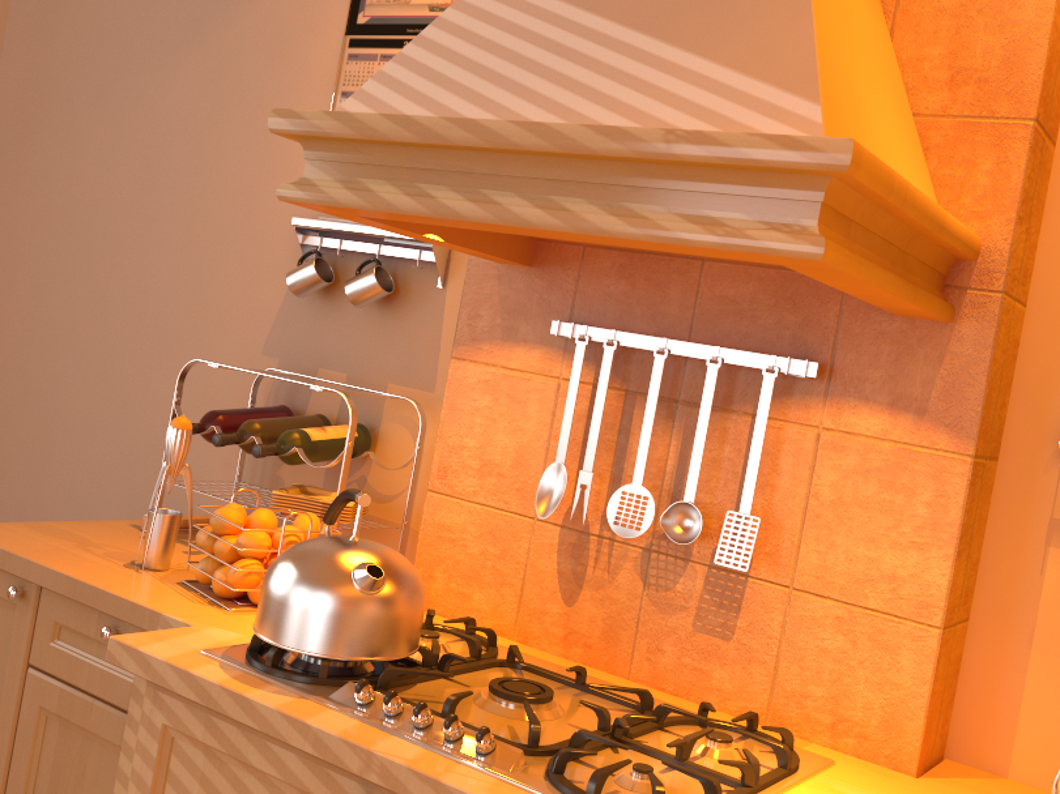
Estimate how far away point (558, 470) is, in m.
1.980
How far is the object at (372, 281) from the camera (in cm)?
244.5
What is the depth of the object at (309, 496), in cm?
231.4
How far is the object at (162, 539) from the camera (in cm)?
213.3
